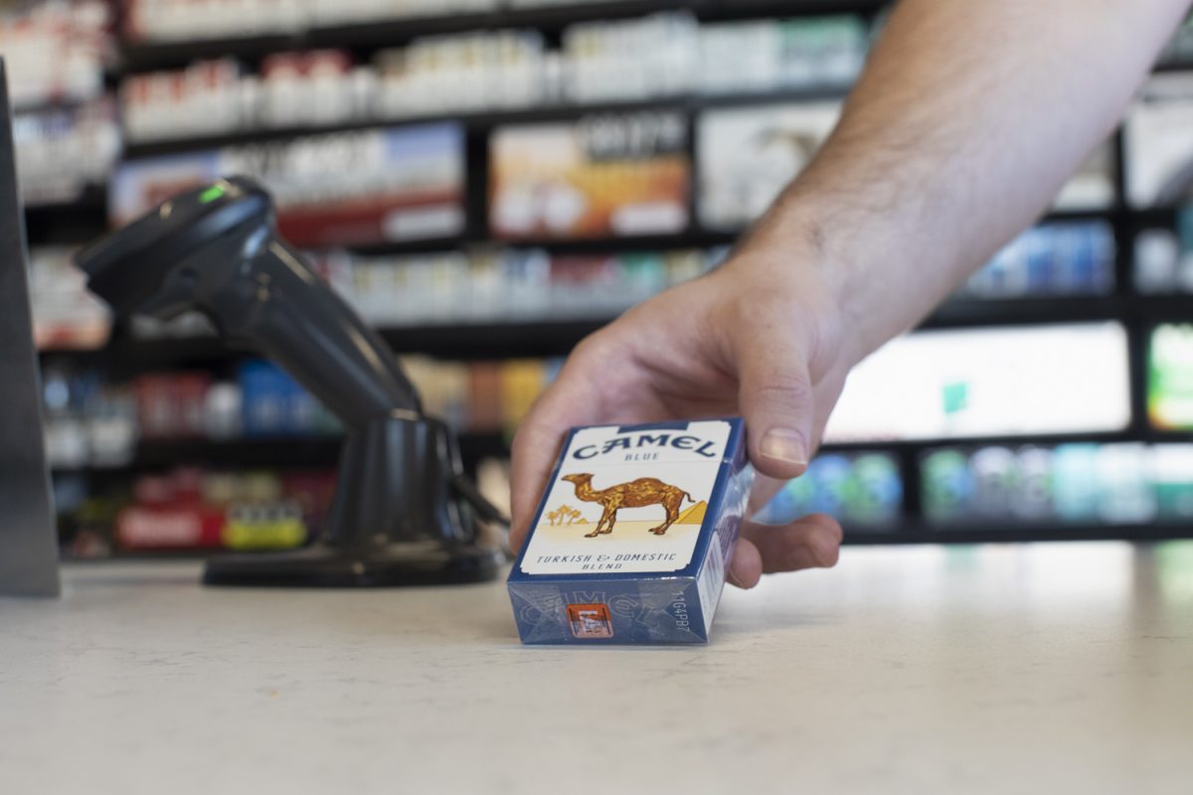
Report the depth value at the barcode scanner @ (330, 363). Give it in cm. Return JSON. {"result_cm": 93.5}
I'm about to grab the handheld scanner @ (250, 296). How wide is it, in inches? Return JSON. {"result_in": 2.4}
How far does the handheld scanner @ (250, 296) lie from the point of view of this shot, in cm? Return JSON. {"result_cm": 93.5}
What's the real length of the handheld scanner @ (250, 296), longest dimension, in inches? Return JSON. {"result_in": 7.2}
